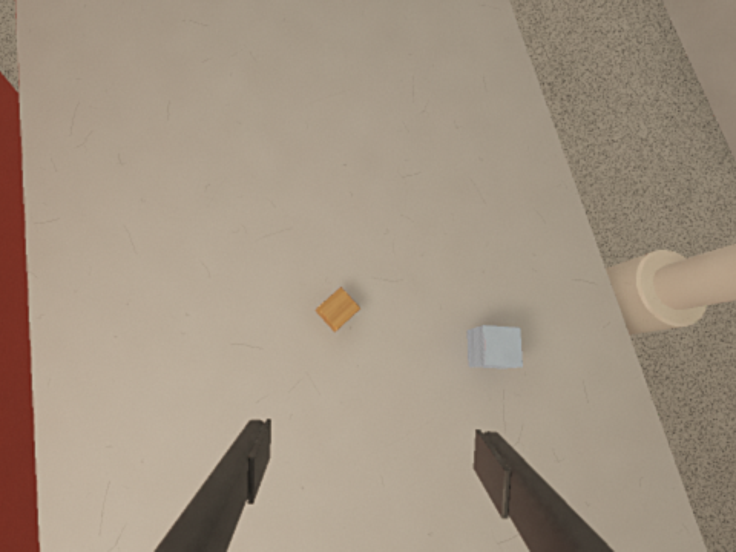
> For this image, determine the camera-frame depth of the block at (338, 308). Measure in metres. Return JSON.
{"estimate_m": 0.427}
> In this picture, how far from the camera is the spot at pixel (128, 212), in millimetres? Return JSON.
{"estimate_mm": 423}
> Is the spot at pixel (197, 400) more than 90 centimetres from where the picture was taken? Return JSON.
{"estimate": false}
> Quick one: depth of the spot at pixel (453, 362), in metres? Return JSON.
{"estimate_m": 0.459}
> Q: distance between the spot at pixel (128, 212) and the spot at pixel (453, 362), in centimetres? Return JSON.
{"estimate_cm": 37.2}
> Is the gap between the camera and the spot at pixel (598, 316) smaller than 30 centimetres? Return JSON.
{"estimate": false}
